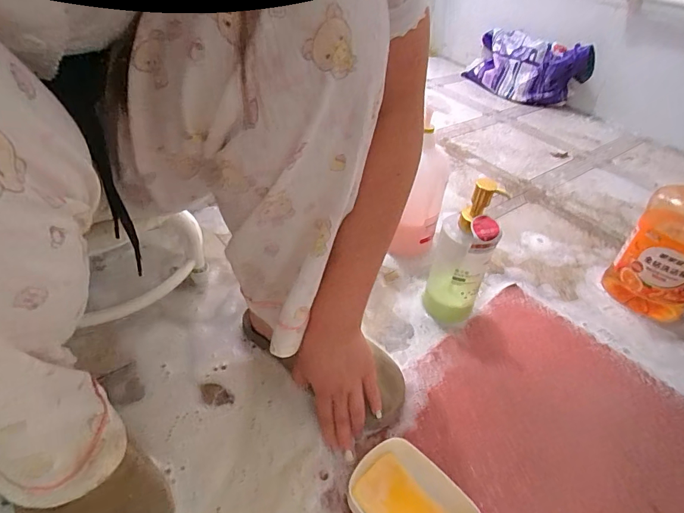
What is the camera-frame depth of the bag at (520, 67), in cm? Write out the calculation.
Edges: (476, 59), (588, 80)
Real size across the view ≈ 35.3 cm
Apparent size = √((588 - 476)² + (80 - 59)²) = 114 px
Focal length ≈ 420 px
Distance = focal length · real size / apparent size = 420 · 35.3 / 114 = 130.1 cm
